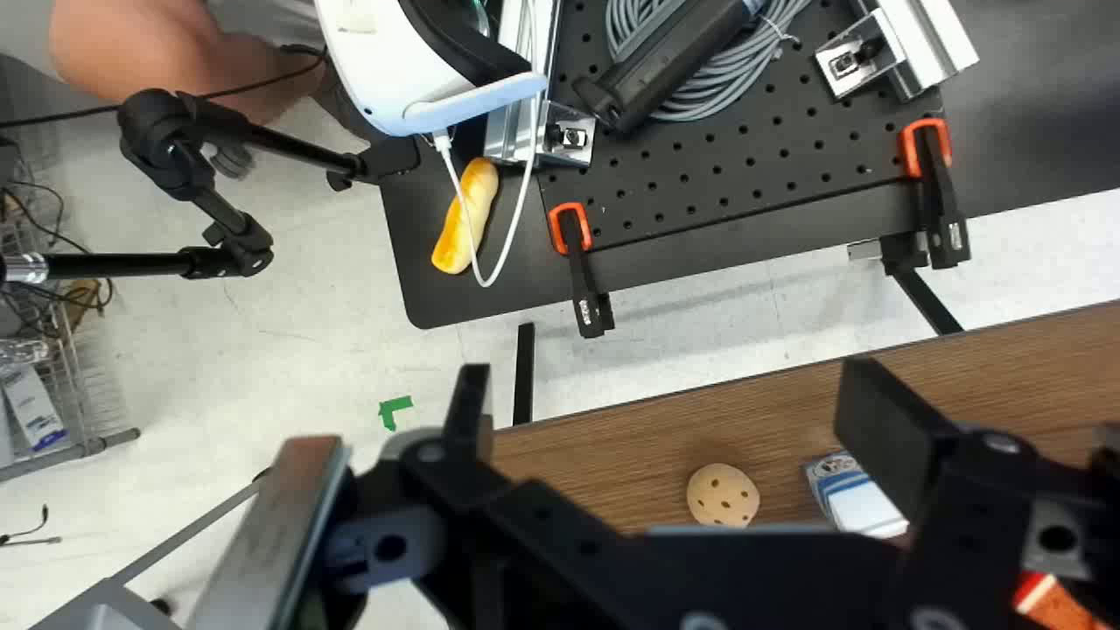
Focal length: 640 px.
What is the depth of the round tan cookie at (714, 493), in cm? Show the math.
Real span: about 5.9 cm
Edges: (687, 491), (760, 498)
Span in the image = sqrt((760 - 687)^2 + (498 - 491)^2) = 73 px
Depth = focal length * real span / span in the image = 640 * 5.9 / 73 = 51.7 cm
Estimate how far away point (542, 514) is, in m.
0.09
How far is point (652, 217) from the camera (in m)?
0.52
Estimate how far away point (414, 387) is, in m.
1.36
